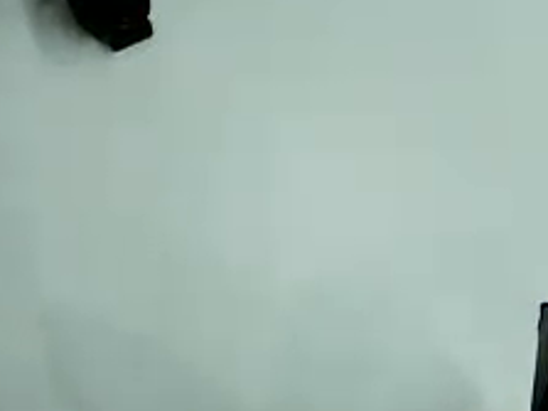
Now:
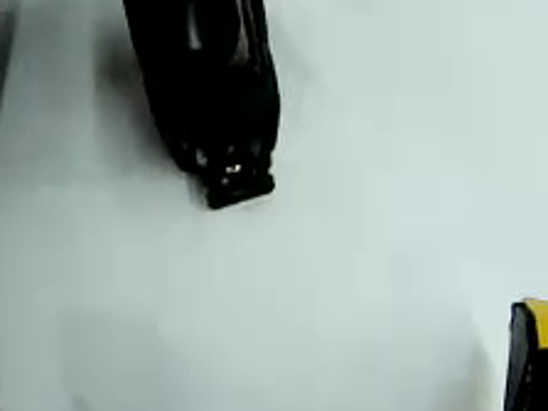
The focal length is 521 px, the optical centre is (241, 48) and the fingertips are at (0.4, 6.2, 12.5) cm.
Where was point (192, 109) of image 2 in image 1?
out of view
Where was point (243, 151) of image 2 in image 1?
[133, 15]
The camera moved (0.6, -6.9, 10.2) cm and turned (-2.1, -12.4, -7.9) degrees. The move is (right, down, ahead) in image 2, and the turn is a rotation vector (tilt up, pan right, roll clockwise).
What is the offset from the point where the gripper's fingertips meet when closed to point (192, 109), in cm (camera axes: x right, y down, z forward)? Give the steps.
In image 1: out of view, so can't triangulate
Estimated depth ≈ 17.0 cm
Right of the camera = (x − centre x) × depth ÷ focal length = (192 − 241) × 17.0 ÷ 521 = -1.6 cm
Down from the camera = (y − centre y) × depth ÷ focal length = (109 − 48) × 17.0 ÷ 521 = 2.0 cm
From the fingertips = (right, down, depth) − fingertips = (-1.6, 2.0, 17.0) − (0.4, 6.2, 12.5) = (-2.0, -4.2, 4.5) cm
Between the fingers? no
